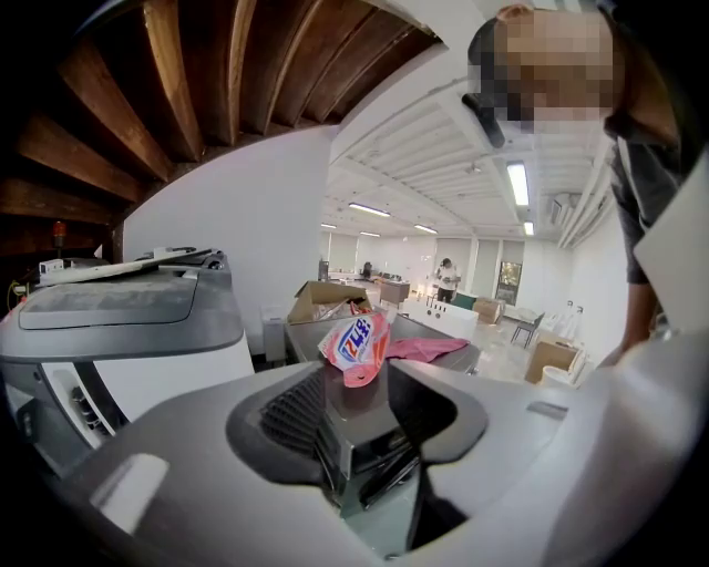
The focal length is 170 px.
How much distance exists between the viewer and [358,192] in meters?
3.444

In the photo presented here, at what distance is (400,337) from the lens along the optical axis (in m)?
0.638

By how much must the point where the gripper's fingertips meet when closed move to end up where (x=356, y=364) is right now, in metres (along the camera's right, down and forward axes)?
(-0.013, 0.151, 0.269)

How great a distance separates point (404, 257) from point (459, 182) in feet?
9.932

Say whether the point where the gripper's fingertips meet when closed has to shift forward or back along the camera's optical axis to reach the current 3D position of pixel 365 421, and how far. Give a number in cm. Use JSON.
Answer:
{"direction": "forward", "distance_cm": 14.9}

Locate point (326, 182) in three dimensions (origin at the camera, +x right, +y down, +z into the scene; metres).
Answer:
(-0.324, -1.003, 1.521)

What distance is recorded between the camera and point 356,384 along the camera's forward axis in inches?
12.42

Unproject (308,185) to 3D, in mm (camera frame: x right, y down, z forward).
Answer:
(-469, -904, 1407)

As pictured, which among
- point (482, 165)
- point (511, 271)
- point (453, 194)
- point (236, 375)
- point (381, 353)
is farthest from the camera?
point (511, 271)

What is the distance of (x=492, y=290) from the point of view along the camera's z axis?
14.867 feet

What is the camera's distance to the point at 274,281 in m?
1.411

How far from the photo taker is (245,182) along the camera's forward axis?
3.450ft

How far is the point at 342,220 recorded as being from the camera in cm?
491.7

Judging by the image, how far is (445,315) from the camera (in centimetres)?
287.9

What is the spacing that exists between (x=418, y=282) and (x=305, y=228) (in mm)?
4315

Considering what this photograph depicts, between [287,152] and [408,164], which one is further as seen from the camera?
[408,164]

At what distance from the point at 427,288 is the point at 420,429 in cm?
530.8

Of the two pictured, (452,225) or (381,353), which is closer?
(381,353)

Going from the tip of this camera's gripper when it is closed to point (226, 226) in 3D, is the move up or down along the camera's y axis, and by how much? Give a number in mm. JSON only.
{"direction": "up", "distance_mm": 476}

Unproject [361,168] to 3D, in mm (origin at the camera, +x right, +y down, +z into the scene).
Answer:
(53, -1752, 2301)

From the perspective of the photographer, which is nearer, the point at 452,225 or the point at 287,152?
the point at 287,152

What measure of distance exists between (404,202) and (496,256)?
355.6 centimetres

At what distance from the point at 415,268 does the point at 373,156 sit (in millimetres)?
3668

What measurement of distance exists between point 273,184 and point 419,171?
2208 millimetres

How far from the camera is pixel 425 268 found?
4953 millimetres

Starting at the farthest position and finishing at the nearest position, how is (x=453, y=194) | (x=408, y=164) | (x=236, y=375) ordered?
1. (x=453, y=194)
2. (x=408, y=164)
3. (x=236, y=375)

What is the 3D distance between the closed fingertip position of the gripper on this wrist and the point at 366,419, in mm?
263
